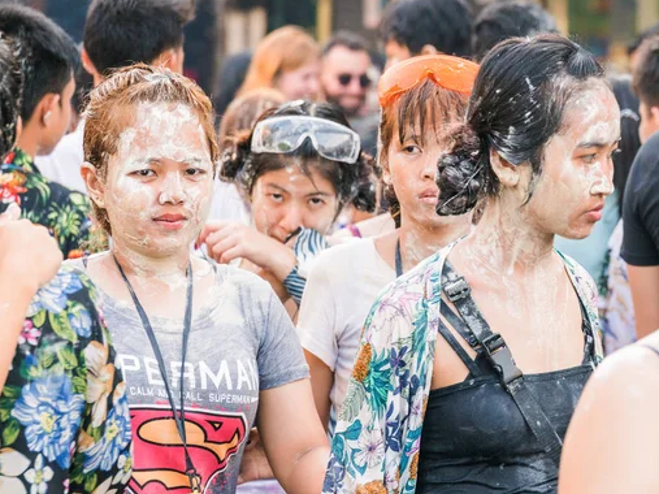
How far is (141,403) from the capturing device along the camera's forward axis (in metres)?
4.59

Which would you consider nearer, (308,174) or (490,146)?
(490,146)

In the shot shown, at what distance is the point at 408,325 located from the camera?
14.5ft

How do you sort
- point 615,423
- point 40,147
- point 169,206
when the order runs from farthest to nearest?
point 40,147 → point 169,206 → point 615,423

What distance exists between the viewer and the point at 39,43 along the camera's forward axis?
7.46m

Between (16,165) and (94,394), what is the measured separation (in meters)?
2.80

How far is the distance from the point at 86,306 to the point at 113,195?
3.85 ft

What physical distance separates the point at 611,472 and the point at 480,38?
22.3 feet

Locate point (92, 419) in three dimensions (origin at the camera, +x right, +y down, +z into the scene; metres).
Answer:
(-0.44, 0.32, 3.93)

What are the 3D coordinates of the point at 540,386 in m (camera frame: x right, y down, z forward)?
(0.44, 0.29, 4.43)

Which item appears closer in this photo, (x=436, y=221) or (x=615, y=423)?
(x=615, y=423)

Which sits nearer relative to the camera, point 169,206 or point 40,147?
point 169,206

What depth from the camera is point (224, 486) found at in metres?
4.71

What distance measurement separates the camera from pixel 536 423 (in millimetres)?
4340

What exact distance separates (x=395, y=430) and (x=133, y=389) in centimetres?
61

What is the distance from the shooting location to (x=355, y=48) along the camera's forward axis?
1427 cm

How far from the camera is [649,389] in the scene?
3122 mm

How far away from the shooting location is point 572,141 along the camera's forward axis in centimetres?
458

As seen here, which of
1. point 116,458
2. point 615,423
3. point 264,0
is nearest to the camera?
point 615,423

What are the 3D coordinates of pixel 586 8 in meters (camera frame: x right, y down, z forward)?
(2.77, -2.57, 22.67)

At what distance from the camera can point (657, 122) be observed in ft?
27.9

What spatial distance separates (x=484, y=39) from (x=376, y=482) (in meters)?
5.59

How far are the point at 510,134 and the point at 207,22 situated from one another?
14.7 m
